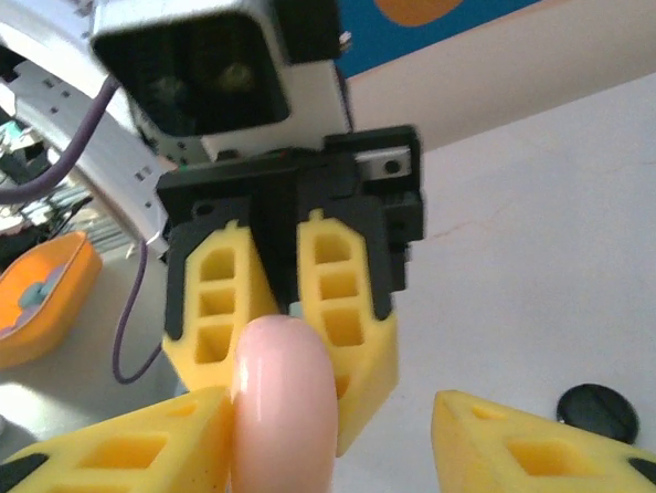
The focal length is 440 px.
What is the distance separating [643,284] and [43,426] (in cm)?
66.0

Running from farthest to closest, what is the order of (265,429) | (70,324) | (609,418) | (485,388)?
(70,324)
(485,388)
(609,418)
(265,429)

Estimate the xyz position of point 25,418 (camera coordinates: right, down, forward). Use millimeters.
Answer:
(-380, 216, 537)

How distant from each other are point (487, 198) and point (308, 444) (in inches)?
19.98

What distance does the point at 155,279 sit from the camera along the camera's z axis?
0.677 m

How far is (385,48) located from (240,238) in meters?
0.595

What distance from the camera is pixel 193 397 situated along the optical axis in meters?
0.083

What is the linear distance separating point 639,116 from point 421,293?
0.376 metres

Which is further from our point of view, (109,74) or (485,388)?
(485,388)

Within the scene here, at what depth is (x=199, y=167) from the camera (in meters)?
0.155

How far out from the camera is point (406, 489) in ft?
1.049

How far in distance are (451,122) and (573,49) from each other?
204 mm

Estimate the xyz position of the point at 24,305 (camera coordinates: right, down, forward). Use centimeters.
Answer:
(-49.8, 9.7, 70.6)

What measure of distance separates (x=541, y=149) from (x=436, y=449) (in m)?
0.568

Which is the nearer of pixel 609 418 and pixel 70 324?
pixel 609 418

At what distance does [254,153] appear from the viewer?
0.163 metres

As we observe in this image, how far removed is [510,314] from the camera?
1.307ft

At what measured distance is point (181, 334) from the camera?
0.121 m

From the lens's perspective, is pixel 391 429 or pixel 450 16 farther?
pixel 450 16

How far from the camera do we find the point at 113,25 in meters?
0.095

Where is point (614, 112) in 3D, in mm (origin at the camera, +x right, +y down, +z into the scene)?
(379, -178, 571)

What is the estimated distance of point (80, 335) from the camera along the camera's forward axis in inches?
24.95

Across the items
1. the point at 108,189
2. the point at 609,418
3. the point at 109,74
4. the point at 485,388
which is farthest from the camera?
the point at 108,189
